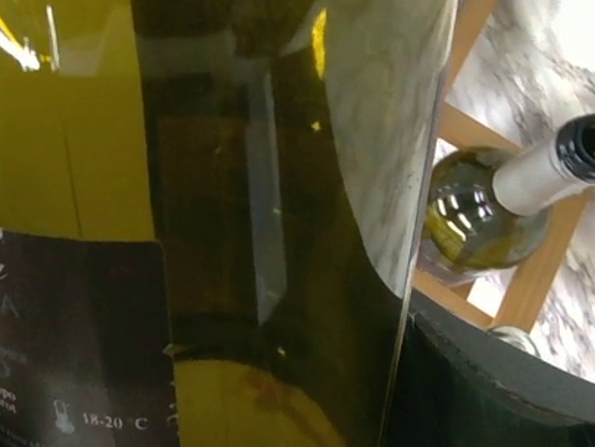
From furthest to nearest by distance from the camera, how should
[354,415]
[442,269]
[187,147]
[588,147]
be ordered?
[442,269]
[588,147]
[354,415]
[187,147]

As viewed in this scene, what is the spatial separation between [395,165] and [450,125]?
0.342m

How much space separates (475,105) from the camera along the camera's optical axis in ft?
1.685

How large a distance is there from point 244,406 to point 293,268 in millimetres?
18

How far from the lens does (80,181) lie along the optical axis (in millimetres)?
59

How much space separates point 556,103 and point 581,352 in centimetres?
17.3

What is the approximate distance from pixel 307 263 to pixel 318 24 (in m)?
0.026

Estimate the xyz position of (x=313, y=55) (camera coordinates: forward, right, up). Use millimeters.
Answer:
(62, 1, 16)

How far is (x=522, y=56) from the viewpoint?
0.446 meters

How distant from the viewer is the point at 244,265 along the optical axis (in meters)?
0.068

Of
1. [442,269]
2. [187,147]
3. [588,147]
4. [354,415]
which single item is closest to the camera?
[187,147]

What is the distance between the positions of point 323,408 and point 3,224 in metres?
0.046

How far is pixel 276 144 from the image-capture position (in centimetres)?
6.4

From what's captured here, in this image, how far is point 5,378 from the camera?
0.072 m

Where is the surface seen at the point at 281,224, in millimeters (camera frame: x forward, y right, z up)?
(68, -2, 0)

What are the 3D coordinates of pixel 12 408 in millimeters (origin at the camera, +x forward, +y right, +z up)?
(74, -35, -22)

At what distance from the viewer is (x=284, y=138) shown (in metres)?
0.064

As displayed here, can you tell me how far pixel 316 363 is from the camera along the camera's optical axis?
7.9cm

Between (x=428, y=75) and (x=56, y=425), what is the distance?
0.059m

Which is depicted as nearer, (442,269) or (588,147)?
(588,147)

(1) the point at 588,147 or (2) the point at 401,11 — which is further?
(1) the point at 588,147

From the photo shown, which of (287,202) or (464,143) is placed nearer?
(287,202)

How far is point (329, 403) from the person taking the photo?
0.276ft
